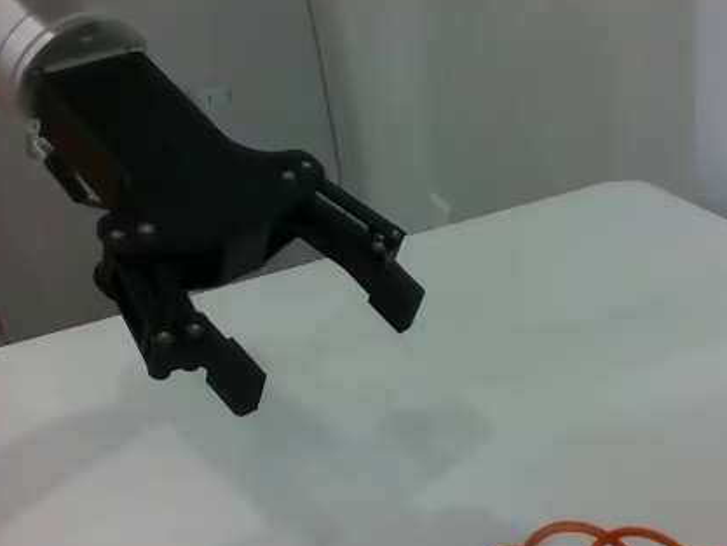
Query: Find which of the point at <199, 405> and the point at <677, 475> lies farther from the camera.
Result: the point at <199, 405>
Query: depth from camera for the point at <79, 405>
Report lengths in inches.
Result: approximately 25.6 inches
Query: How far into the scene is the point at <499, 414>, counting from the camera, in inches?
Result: approximately 22.9 inches
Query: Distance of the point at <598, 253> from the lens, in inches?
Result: approximately 29.9 inches
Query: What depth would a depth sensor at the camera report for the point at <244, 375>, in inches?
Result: approximately 13.8 inches
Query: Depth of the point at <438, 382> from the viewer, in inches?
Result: approximately 24.4 inches
